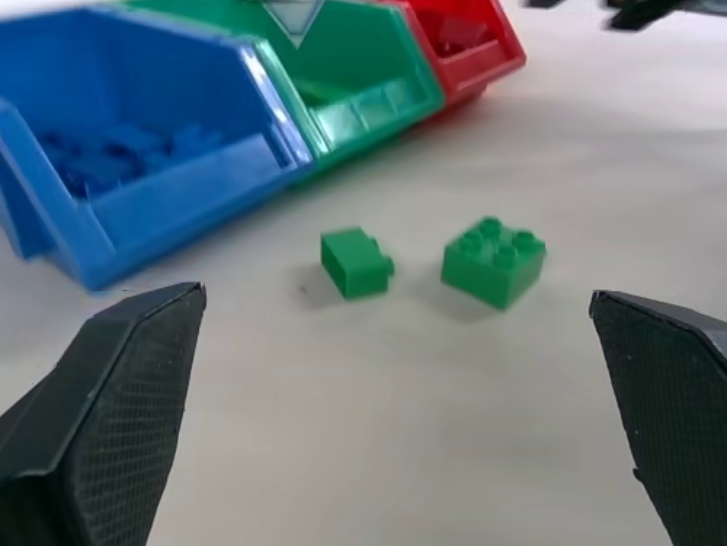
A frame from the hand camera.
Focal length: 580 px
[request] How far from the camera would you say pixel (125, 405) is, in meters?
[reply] 0.068 meters
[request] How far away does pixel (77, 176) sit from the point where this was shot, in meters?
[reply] 0.278 meters
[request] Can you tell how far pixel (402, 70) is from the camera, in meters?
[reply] 0.350 meters
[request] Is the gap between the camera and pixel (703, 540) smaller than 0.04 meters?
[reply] no
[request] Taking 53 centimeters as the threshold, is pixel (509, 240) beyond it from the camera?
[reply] no
